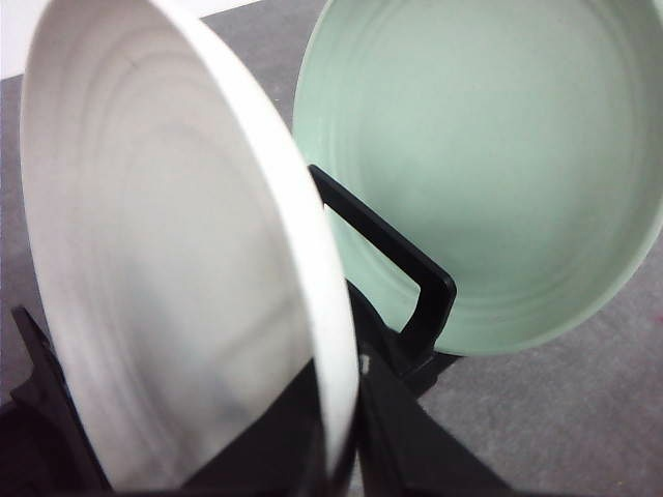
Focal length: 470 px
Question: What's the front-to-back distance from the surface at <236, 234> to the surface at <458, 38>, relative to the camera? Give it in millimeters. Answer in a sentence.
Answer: The extra depth of the surface at <458, 38> over the surface at <236, 234> is 81 millimeters.

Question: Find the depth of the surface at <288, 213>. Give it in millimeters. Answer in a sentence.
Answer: The z-distance from the camera to the surface at <288, 213> is 87 millimeters.

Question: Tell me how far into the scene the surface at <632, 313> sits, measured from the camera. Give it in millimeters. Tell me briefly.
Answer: The depth of the surface at <632, 313> is 289 millimeters.

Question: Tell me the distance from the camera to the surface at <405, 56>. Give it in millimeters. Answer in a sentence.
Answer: The distance from the camera to the surface at <405, 56> is 248 millimeters.

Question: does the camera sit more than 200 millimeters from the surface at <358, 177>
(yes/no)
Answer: yes

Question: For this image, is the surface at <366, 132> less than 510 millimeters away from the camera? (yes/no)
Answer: yes

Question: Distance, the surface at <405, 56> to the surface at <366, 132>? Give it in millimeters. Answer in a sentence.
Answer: The vector from the surface at <405, 56> to the surface at <366, 132> has a length of 48 millimeters.

